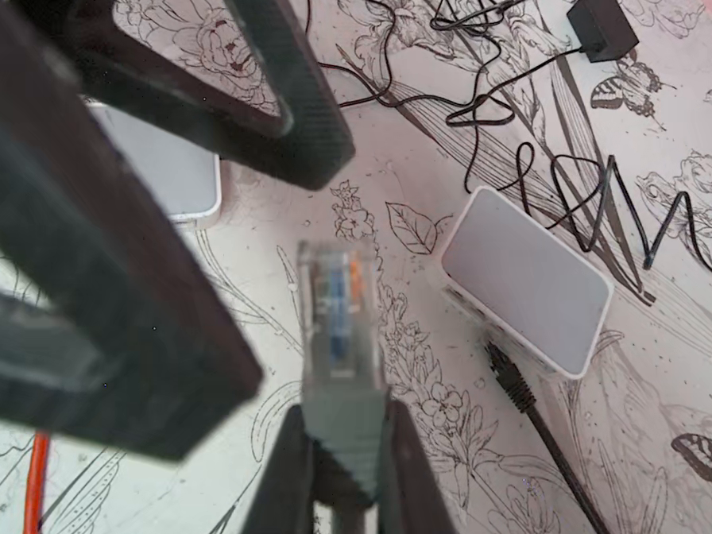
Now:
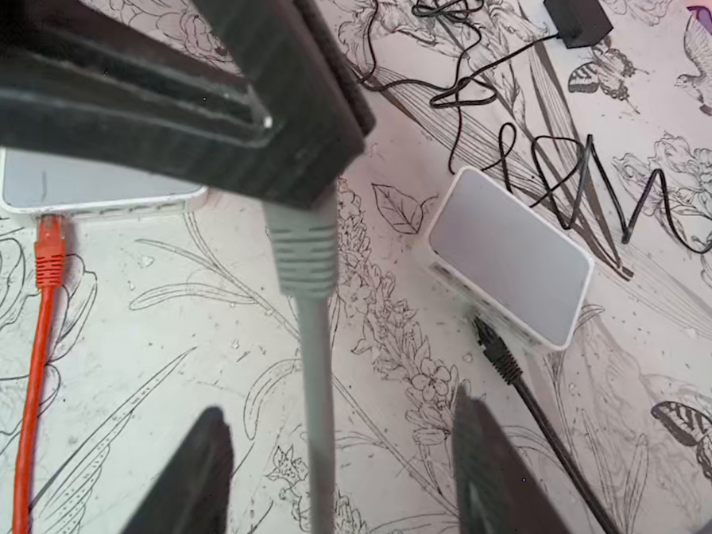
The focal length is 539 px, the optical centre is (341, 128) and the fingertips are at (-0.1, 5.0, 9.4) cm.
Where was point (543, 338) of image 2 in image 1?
[558, 366]
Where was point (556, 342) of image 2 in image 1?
[572, 370]
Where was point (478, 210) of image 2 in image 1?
[494, 232]
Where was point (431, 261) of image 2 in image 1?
[444, 283]
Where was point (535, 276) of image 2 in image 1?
[552, 301]
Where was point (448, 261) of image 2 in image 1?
[461, 284]
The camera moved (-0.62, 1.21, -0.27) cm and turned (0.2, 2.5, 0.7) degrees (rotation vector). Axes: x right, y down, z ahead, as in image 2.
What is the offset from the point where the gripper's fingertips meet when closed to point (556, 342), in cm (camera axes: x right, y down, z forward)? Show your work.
Same point in image 1: (572, 370)
Lens distortion: small
Corrected for the turn = (572, 370) rotated by (-0.2, -2.5, -0.7) degrees = (548, 365)
Shift in y = 365 - 342 = 23 px
Pixels from centre = 365 - 128 = 237 px
Depth = (focal length × move down - pixels from centre × move ahead) / shift = (539 × 1.21 - 237 × (-0.27)) / 23 = (652.19 - (-63.99)) / 23 = 716.18 / 23 = 31.1 cm
Right of the camera ≈ 12.4 cm
Down from the camera ≈ 11.6 cm
Offset = (right, down, depth) - fingertips = (12.4, 11.6, 31.1) - (-0.1, 5.0, 9.4) = (12.5, 6.6, 21.7) cm
Between the fingers? no
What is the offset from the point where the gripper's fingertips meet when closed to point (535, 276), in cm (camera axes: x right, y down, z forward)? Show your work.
Same point in image 1: (552, 301)
Lens distortion: small, but non-square pixels can throw off triangulation
Depth ≈ 33.0 cm
Right of the camera ≈ 11.9 cm
Down from the camera ≈ 8.5 cm
Offset = (right, down, depth) - fingertips = (11.9, 8.5, 33.0) - (-0.1, 5.0, 9.4) = (12.0, 3.5, 23.6) cm
Between the fingers? no
